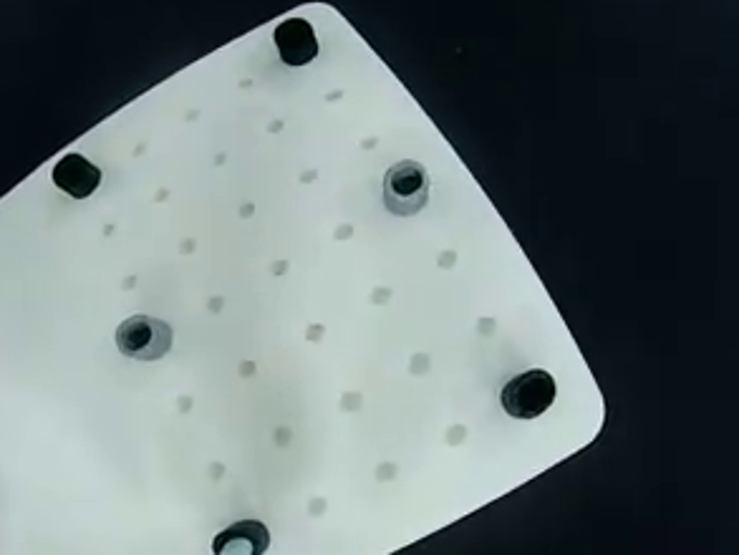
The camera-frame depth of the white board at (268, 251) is 14.4 centimeters.
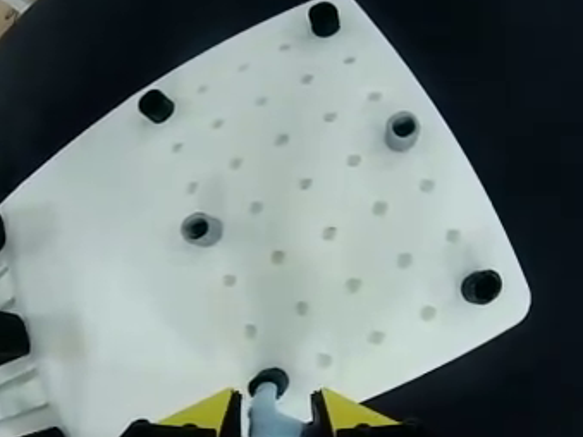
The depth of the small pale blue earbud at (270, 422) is 9.0 centimeters.
